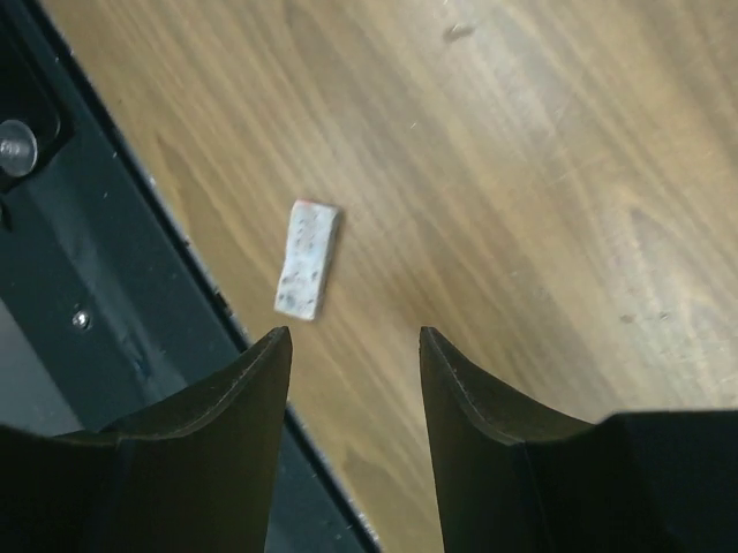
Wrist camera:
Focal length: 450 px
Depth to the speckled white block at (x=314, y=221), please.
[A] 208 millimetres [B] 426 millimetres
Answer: A
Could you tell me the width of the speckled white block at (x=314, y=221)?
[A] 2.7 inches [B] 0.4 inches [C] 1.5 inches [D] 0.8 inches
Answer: D
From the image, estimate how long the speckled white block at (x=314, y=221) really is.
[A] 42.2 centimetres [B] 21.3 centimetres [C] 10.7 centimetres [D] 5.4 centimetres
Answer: D
